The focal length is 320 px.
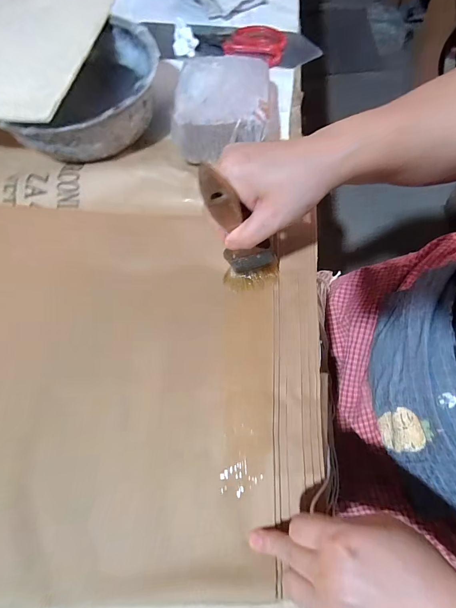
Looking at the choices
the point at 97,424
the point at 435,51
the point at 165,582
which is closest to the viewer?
the point at 165,582

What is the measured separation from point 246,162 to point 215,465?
0.249 meters

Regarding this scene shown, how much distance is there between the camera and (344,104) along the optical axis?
1632mm

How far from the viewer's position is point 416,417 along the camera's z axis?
267 mm

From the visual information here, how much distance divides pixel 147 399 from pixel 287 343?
14.3 cm

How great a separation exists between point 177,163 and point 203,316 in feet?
0.727

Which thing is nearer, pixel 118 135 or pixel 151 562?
pixel 151 562

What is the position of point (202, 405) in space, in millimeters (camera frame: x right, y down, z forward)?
(-19, 97, 299)

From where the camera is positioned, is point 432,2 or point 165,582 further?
point 432,2

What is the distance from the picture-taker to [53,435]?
28.8 cm

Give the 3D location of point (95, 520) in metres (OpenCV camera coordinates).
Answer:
(-0.100, 0.174, 0.261)

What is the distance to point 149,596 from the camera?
240 millimetres

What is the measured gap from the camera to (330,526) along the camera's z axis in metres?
0.197

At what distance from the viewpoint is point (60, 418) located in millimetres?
294

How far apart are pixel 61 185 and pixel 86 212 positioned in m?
0.076

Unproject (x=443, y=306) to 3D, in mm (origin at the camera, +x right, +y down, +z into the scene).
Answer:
(202, 5, 272)

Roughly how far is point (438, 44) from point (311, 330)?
61.57 inches

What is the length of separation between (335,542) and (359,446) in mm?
218

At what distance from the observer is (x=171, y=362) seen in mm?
320

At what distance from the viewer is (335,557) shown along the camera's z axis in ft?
0.606

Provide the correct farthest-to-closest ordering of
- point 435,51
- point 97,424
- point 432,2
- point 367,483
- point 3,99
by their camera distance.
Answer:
point 435,51 → point 432,2 → point 3,99 → point 367,483 → point 97,424

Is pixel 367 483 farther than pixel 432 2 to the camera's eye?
No

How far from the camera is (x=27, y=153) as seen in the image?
0.481 metres
